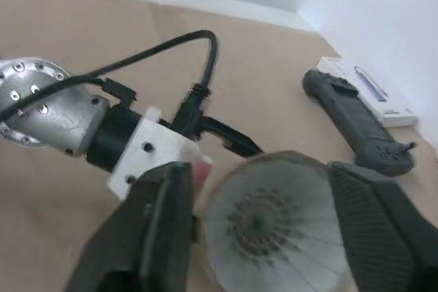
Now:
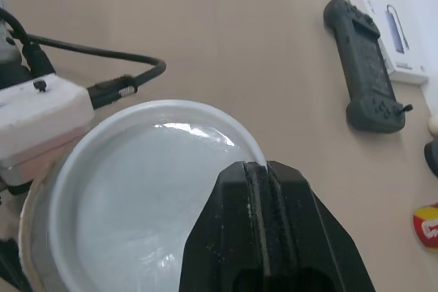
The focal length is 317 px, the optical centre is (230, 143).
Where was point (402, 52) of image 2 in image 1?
[384, 101]
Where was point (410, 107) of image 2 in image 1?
[413, 144]
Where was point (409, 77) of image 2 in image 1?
[399, 120]
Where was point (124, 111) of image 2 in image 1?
moved
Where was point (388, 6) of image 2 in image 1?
[356, 67]
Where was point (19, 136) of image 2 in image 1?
moved
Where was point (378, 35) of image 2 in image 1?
[356, 91]
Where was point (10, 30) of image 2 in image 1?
moved
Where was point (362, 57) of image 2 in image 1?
[351, 112]
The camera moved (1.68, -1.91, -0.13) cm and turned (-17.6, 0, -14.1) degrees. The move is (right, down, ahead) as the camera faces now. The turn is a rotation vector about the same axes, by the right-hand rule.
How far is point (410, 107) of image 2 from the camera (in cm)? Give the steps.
Same point in image 1: (413, 144)
Lens distortion: small
Without the rotation = (413, 144) rotated by (17.6, 0, 14.1) degrees = (424, 92)
Disparity in y = 92 − 107 = -15 px
Pixels from centre = 92 − 143 = -51 px
Depth = (focal length × move down − pixels from centre × move ahead) / disparity = (317 × (-1.91) − (-51) × (-0.13)) / (-15) = (-605.47 − 6.63) / (-15) = -612.1 / (-15) = 40.8 cm
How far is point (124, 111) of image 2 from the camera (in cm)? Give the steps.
Same point in image 1: it moved, so can't triangulate
Depth ≈ 10.3 cm
